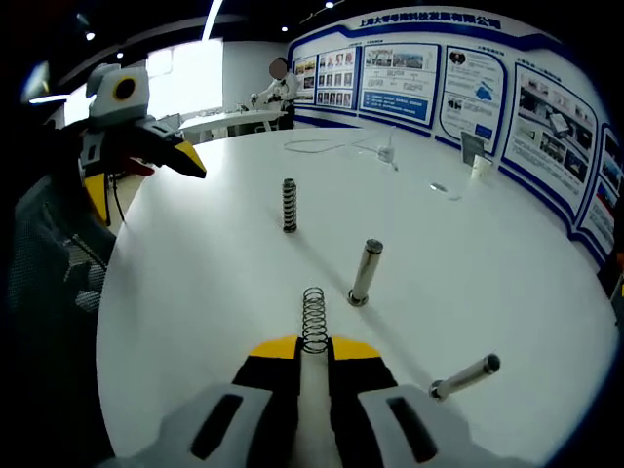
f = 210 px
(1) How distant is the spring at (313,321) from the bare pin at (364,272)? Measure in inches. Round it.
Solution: 2in
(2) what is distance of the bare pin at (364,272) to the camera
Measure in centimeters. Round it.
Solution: 13cm
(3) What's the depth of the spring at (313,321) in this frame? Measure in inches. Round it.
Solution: 6in
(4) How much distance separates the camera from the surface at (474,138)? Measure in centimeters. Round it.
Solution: 90cm
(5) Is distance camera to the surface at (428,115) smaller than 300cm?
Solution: yes
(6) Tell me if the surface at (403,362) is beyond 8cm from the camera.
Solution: yes
